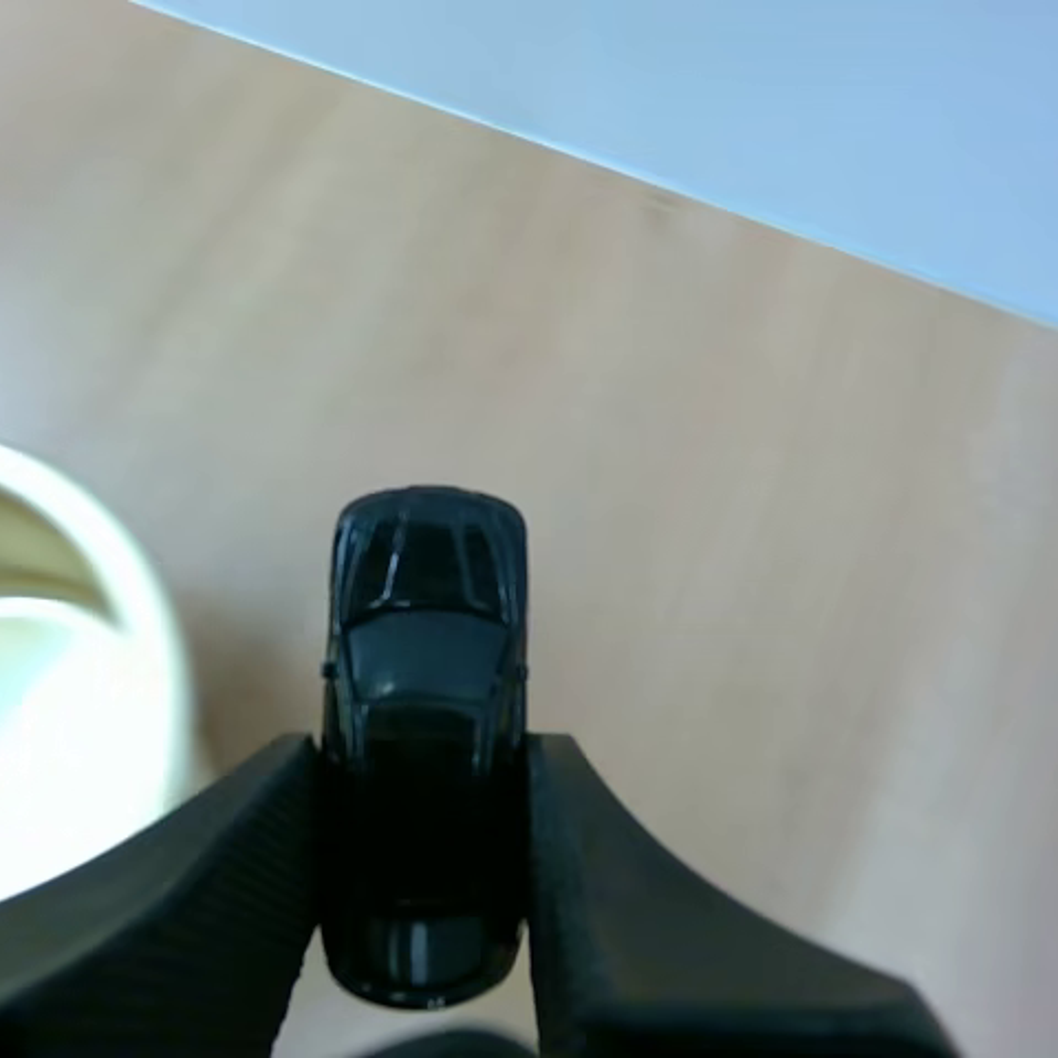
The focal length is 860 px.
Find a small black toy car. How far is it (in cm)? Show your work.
Location: (424, 662)
Edge pixels: (424, 488), (424, 1006)
Size in pixels = 1006 - 488 = 518 px
Actual size ≈ 6.9 cm
Distance from the camera = focal length × actual size / size in pixels = 860 × 6.9 / 518 = 11.5 cm
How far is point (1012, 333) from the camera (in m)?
0.296
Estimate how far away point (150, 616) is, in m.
0.181
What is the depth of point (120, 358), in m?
0.293
